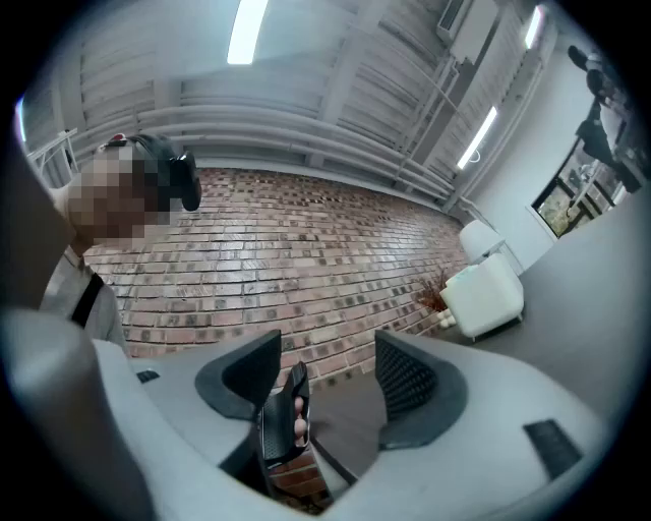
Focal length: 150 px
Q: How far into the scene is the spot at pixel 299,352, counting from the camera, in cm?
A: 50.9 centimeters.
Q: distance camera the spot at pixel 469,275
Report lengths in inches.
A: 9.8 inches.
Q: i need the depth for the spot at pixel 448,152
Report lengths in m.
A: 1.997 meters.
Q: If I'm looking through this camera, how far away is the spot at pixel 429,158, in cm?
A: 178.5 centimeters.
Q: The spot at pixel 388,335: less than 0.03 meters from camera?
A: No.
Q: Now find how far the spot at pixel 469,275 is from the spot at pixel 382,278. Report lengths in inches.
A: 25.6 inches.
